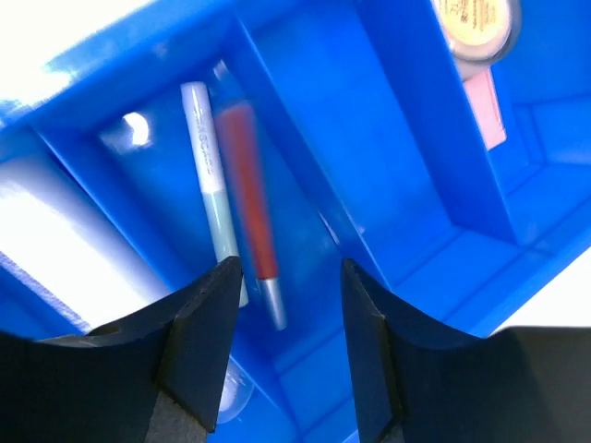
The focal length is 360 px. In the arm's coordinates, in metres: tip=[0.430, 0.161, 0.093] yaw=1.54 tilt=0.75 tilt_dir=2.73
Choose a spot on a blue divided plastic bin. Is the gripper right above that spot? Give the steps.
Blue divided plastic bin: pixel (382, 177)
Going straight down, the gripper lands at: (258, 232)
Offset right in the image: about 0.085 m
Offset up in the image: about 0.029 m
Image right, in the arm's axes = (cos(yaw), sin(yaw)) = (cos(1.54), sin(1.54)) = (0.031, 1.000)
Image up, in the arm's axes = (-sin(yaw), cos(yaw)) = (-1.000, 0.031)
Move = offset right * image right + offset up * image up = 0.085 * (0.031, 1.000) + 0.029 * (-1.000, 0.031) = (-0.026, 0.086) m
New position = tip + move = (0.430, 0.161) + (-0.026, 0.086) = (0.404, 0.247) m
Distance to move = sqrt((-0.026)^2 + 0.086^2) = 0.090 m
Lined up (within 0.02 m)? 0.090 >= 0.02, so no
